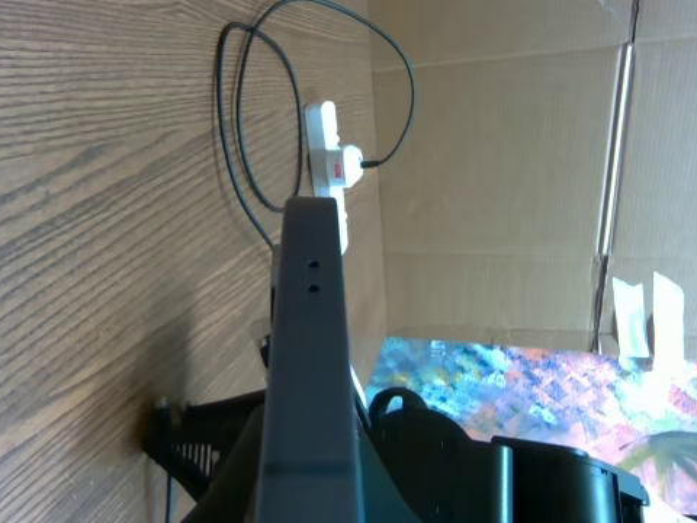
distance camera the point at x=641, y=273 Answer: 942 mm
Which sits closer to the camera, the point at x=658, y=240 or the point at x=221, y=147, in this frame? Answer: The point at x=221, y=147
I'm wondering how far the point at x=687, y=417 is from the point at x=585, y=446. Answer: 207 mm
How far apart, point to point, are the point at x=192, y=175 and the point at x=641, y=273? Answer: 900 mm
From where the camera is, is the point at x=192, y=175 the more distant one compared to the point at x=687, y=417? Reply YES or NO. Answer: NO
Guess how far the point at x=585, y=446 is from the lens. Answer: 1108 mm
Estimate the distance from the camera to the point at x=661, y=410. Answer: 1030 mm
